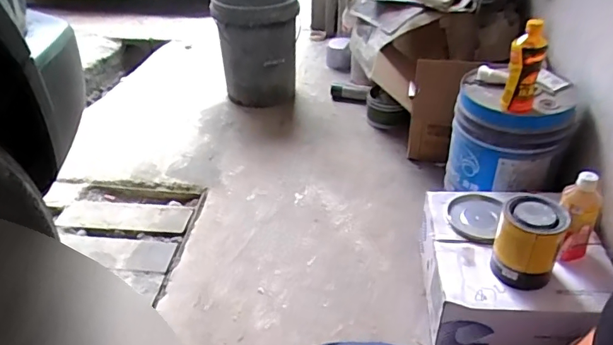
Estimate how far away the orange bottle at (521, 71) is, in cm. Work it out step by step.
Edges: (535, 18), (516, 113)
True span ≈ 21.2 cm
Span in pixels = √((535 - 516)² + (113 - 18)²) = 97 px
Focal length ≈ 480 px
Distance from the camera = focal length × true span / span in pixels = 480 × 21.2 / 97 = 104.9 cm
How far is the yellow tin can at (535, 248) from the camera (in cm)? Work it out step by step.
Edges: (543, 196), (509, 286)
True span ≈ 17.9 cm
Span in pixels = √((543 - 509)² + (286 - 196)²) = 96 px
Distance from the camera = focal length × true span / span in pixels = 480 × 17.9 / 96 = 89.5 cm
